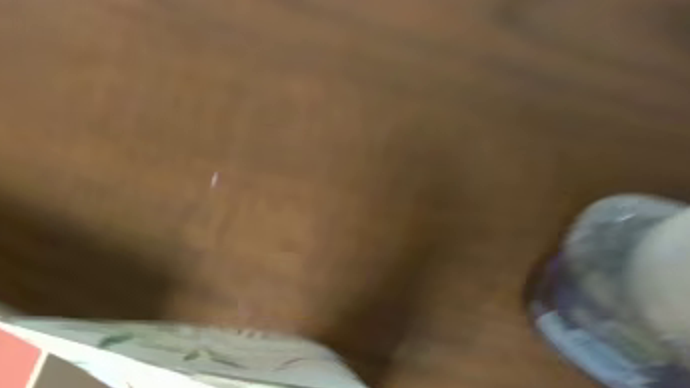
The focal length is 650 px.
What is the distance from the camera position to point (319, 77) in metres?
0.373

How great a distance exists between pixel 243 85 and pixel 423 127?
0.106m

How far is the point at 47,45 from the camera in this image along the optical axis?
1.302 feet

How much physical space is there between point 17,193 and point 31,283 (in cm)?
5.6

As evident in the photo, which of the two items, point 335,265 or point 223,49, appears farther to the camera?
point 223,49

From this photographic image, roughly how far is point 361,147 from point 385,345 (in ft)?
0.351

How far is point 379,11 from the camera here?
0.386 metres

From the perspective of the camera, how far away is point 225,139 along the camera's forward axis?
36.5 centimetres

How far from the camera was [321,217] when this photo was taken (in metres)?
0.344

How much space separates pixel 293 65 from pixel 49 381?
21.7cm

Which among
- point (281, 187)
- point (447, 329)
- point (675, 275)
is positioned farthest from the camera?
point (281, 187)

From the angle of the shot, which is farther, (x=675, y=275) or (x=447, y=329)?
(x=447, y=329)

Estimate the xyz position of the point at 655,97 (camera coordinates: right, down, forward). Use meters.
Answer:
(0.161, -0.050, 0.353)

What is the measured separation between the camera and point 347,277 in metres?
0.331

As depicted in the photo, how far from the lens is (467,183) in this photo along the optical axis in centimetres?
34.4

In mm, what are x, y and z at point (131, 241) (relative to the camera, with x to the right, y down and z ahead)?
(-118, 26, 347)

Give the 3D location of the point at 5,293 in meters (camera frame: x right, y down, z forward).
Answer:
(-0.188, 0.054, 0.342)

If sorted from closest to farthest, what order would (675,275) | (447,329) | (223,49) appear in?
(675,275), (447,329), (223,49)

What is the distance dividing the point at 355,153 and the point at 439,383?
127 millimetres

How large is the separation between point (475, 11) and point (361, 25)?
6.5cm

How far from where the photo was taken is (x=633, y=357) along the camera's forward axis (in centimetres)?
23.8

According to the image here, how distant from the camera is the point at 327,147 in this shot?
35.8 centimetres

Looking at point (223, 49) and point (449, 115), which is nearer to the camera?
point (449, 115)
